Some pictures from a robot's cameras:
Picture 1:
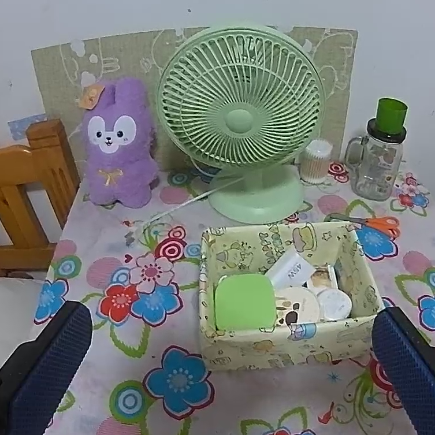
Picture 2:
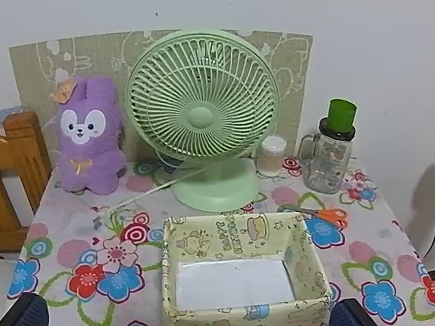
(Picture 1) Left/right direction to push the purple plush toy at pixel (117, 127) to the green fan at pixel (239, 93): right.
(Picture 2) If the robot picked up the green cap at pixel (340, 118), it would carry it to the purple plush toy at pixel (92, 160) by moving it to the left in the frame.
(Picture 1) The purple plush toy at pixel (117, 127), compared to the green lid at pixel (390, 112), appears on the left side in the image.
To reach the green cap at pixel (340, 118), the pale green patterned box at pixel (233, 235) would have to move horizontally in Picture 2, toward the right.
